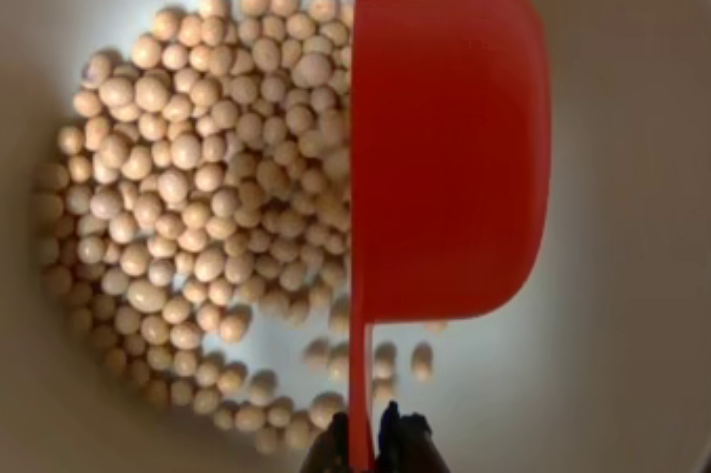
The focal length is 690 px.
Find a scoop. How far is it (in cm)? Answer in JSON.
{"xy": [449, 34], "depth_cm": 9.1}
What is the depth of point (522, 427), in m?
0.171
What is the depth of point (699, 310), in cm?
15.0
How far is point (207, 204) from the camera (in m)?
0.158
